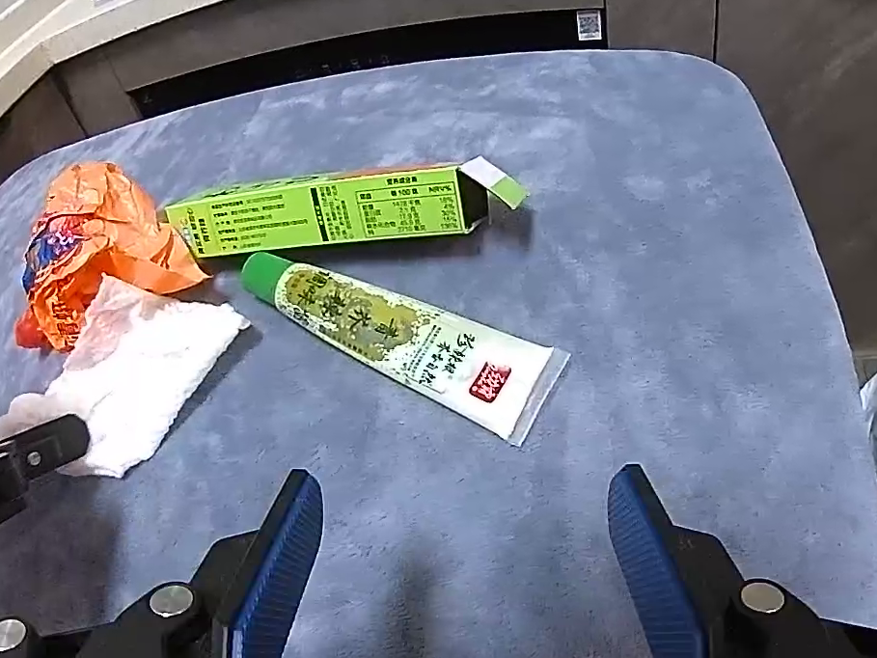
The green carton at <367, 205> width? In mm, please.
about 29 mm
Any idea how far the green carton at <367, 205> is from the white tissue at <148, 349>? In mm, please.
about 113 mm
